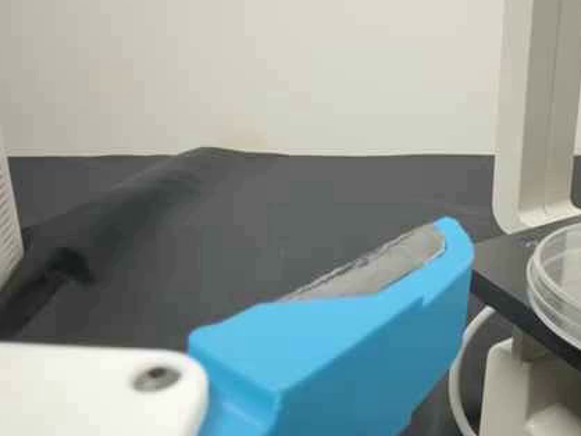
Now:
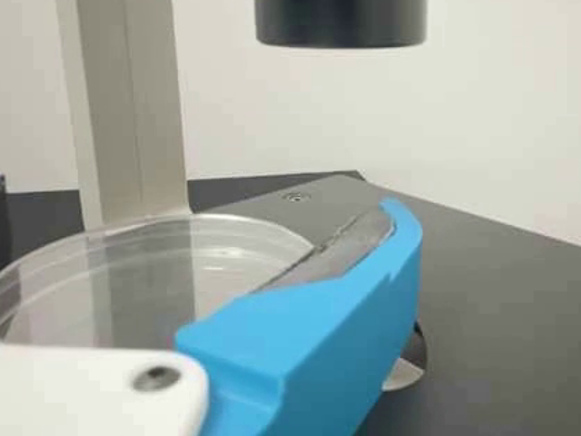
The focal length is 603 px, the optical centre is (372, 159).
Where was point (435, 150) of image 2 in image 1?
out of view
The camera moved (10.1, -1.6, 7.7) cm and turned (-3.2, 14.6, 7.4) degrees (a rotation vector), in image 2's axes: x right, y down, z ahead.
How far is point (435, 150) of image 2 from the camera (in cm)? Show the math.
Match in image 1: out of view, so can't triangulate
Estimated depth ≈ 62.2 cm
